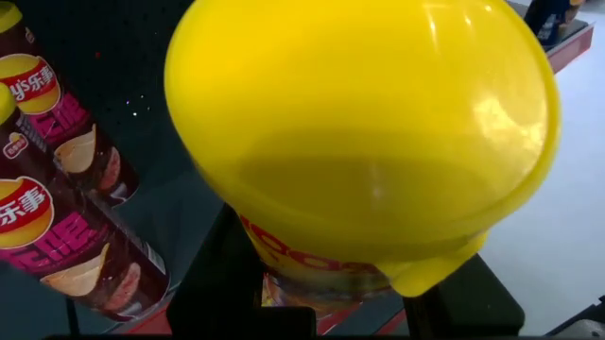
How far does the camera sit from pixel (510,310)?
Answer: 65 millimetres.
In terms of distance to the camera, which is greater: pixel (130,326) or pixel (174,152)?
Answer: Pixel (174,152).
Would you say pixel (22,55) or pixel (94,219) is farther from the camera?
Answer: Pixel (22,55).
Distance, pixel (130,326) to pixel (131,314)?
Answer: 14 millimetres.
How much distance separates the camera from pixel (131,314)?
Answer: 251 millimetres.
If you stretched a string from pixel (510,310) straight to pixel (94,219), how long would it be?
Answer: 214 millimetres.
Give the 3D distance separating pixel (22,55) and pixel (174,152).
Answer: 189 millimetres.
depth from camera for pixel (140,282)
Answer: 242 millimetres.
